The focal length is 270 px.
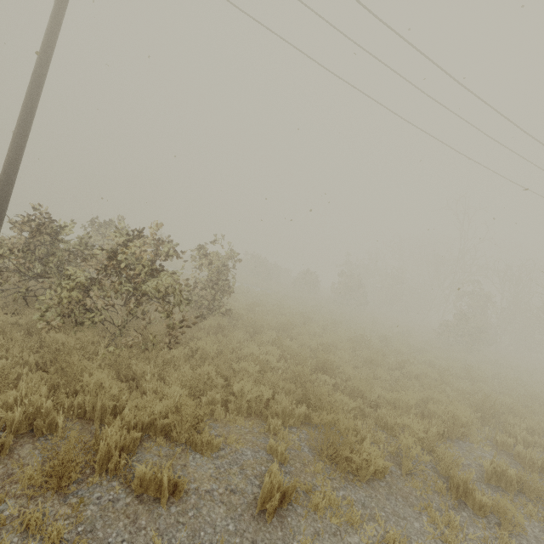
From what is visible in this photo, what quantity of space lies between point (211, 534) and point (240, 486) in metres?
0.68

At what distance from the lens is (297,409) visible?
18.2 ft

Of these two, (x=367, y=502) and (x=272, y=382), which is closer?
(x=367, y=502)

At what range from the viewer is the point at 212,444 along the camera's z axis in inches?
150

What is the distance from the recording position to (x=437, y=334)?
19.2 m

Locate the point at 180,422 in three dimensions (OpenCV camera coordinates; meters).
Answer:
(-1.28, 2.12, 3.82)

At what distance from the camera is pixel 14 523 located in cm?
227

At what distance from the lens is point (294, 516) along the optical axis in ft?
10.4

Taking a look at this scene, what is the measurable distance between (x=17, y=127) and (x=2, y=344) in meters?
4.94

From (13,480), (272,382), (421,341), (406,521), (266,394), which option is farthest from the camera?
(421,341)

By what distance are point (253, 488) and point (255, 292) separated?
1556cm

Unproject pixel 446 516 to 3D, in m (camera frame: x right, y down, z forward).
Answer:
(2.30, 3.22, 3.59)

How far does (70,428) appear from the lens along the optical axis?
11.8 ft

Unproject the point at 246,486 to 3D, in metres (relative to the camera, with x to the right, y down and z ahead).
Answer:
(-0.31, 2.69, 3.41)

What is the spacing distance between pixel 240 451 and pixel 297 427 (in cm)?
137

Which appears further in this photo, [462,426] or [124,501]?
[462,426]

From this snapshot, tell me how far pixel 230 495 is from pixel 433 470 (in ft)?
12.1

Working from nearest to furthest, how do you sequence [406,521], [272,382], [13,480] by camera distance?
[13,480] < [406,521] < [272,382]

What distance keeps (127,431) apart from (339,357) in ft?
24.5

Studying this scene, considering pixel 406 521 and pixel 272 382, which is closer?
pixel 406 521

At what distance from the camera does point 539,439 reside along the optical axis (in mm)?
6723

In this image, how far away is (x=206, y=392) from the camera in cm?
519
